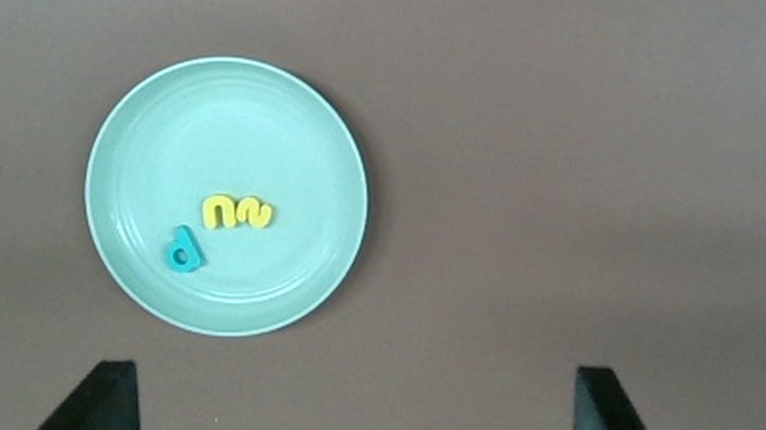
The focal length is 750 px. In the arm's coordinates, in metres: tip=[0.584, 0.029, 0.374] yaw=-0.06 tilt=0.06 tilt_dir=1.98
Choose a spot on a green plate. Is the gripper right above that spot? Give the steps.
Green plate: at (160, 144)
Where the gripper would land: (407, 164)
Offset right in the picture ≈ -0.177 m
Offset up in the picture ≈ 0.017 m
Picture right, in the arm's axes = (cos(yaw), sin(yaw)) = (cos(-0.06), sin(-0.06)) = (0.998, -0.060)
Picture up, in the arm's axes = (-sin(yaw), cos(yaw)) = (0.060, 0.998)
Move = offset right · picture right + offset up · picture up = -0.177 · (0.998, -0.060) + 0.017 · (0.060, 0.998) = (-0.176, 0.028) m
Target = tip + move = (0.584, 0.029) + (-0.176, 0.028) = (0.408, 0.057) m
Length of the move = √((-0.176)² + 0.028²) = 0.178 m
Lined up (within 0.02 m)? 0.178 ≥ 0.02, so no
